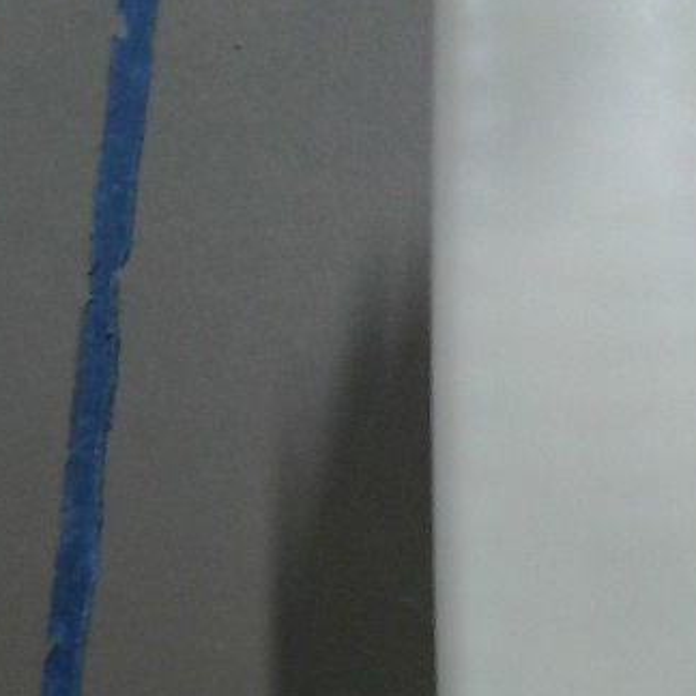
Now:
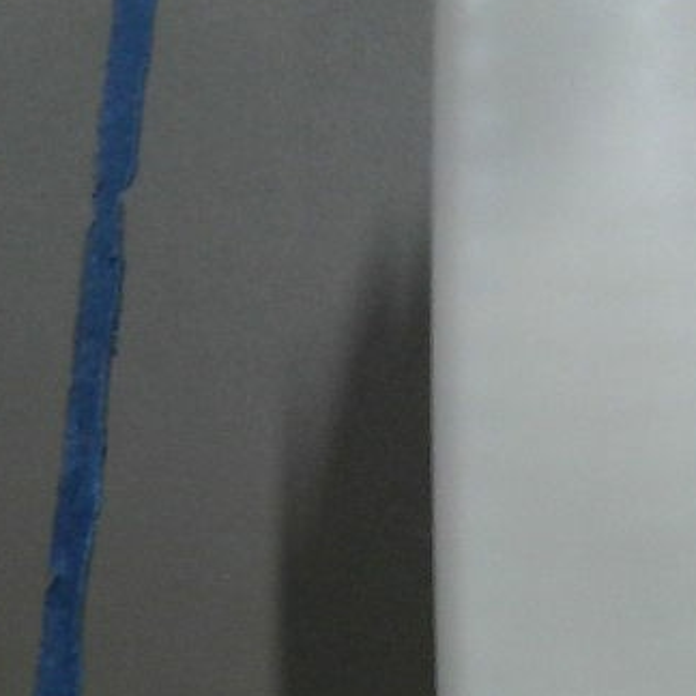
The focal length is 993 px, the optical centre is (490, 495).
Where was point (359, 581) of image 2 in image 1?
[348, 645]
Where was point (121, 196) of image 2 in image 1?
[116, 275]
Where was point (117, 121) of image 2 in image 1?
[112, 201]
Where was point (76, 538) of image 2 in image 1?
[74, 605]
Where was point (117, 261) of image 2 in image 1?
[112, 337]
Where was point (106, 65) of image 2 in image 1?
[101, 147]
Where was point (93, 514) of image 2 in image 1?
[91, 582]
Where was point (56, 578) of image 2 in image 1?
[56, 645]
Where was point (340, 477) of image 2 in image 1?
[329, 546]
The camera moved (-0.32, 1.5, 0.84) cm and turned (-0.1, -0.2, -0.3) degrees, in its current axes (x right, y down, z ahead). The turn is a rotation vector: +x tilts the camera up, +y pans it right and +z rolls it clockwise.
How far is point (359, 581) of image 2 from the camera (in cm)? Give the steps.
Match in image 1: (348, 645)
Lens distortion: small
With the camera's turn undone = (348, 645) rotated by (0.1, 0.2, 0.3) degrees = (351, 642)
Disparity in y = 642 - 581 = 61 px
Pixels from centre = 642 - 495 = 147 px
Depth = (focal length * move down - pixels from centre * move ahead) / disparity = (993 * 1.5 - 147 * 0.84) / 61 = (1489.5 - 123.48) / 61 = 1366.02 / 61 = 22.4 cm
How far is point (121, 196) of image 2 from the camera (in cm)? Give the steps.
Match in image 1: (116, 275)
Lens distortion: small
With the camera's turn undone = (116, 275) rotated by (0.1, 0.2, 0.3) degrees = (121, 272)
Disparity in y = 272 - 196 = 76 px
Pixels from centre = 272 - 495 = -223 px
Depth = (focal length * move down - pixels from centre * move ahead) / disparity = (993 * 1.5 - (-223) * 0.84) / 76 = (1489.5 - (-187.32)) / 76 = 1676.82 / 76 = 22.1 cm
